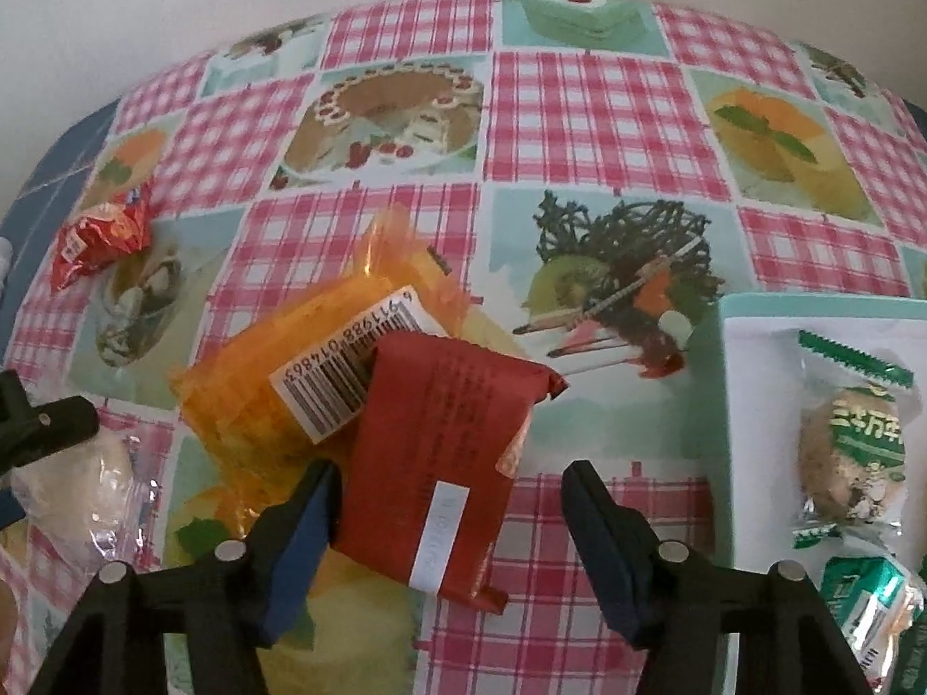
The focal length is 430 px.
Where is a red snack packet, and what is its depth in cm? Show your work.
Position in the image: (446, 416)
Edge pixels: (356, 443), (511, 486)
Apparent size = √((511 - 356)² + (486 - 443)²) = 161 px
True size ≈ 3.9 cm
Distance = focal length · true size / apparent size = 430 · 3.9 / 161 = 10.4 cm
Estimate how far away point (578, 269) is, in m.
0.161
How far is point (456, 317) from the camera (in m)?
0.149
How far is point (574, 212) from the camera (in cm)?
17.2
